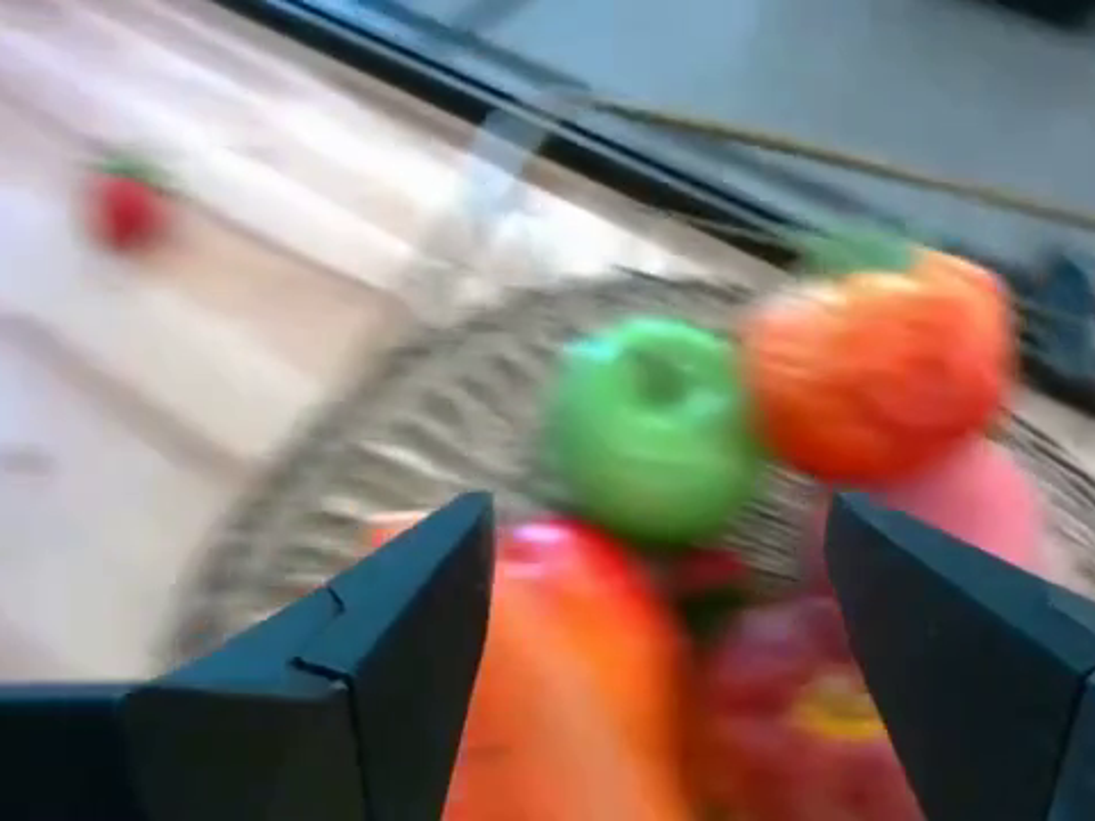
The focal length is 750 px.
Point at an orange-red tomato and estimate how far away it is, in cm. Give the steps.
Position in the image: (874, 350)
Edges: (758, 410), (1011, 335)
Size in pixels = √((1011 - 758)² + (410 - 335)²) = 264 px
Physical size ≈ 7.5 cm
Depth = focal length · physical size / size in pixels = 750 · 7.5 / 264 = 21.3 cm
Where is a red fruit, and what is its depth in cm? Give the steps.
Position in the image: (128, 206)
Edges: (127, 176), (127, 249)
Size in pixels = 249 - 176 = 73 px
Physical size ≈ 3.5 cm
Depth = focal length · physical size / size in pixels = 750 · 3.5 / 73 = 36.0 cm
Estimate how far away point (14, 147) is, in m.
0.38
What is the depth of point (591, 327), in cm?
33.3
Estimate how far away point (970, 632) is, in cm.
7.4
